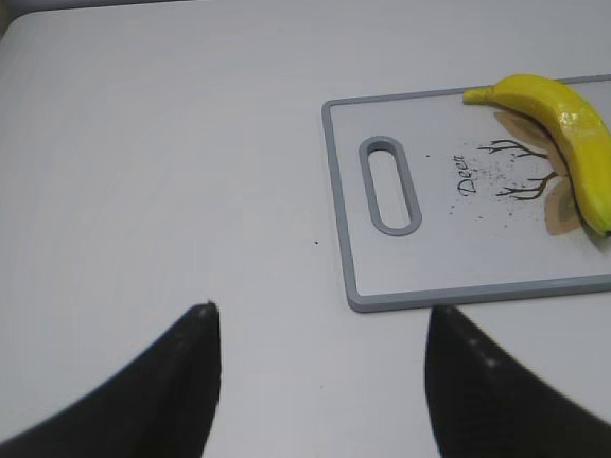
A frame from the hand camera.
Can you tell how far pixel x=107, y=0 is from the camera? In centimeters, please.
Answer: 66 centimeters
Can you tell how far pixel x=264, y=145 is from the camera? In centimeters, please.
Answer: 48 centimeters
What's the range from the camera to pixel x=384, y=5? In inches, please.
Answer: 24 inches
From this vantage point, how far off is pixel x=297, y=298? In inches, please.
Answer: 15 inches
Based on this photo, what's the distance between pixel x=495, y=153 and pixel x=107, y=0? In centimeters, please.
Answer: 52 centimeters
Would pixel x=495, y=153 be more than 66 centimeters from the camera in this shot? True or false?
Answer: False
